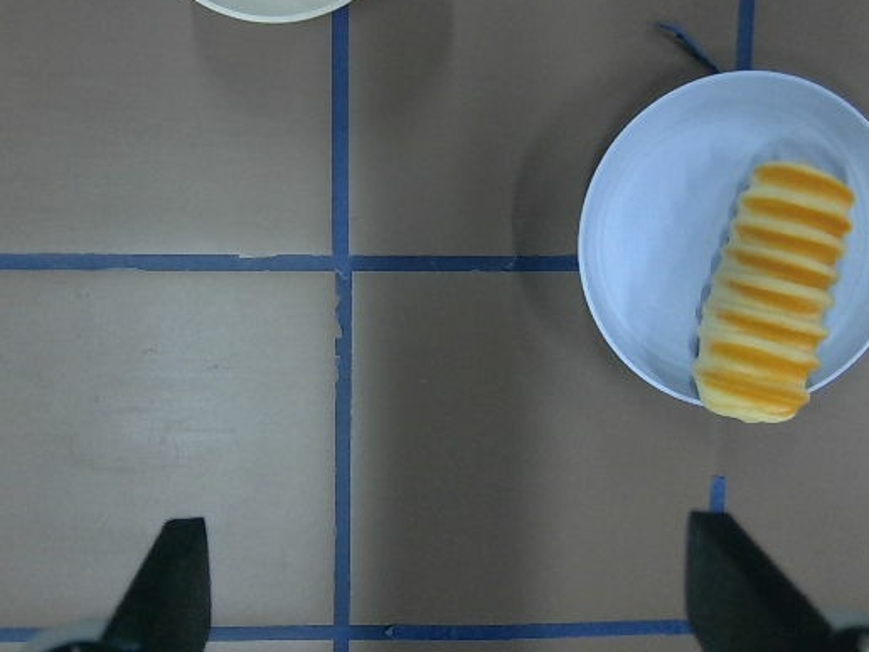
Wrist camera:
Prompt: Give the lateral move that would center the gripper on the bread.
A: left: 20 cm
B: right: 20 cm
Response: B

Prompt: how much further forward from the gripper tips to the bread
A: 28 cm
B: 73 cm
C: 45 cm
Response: A

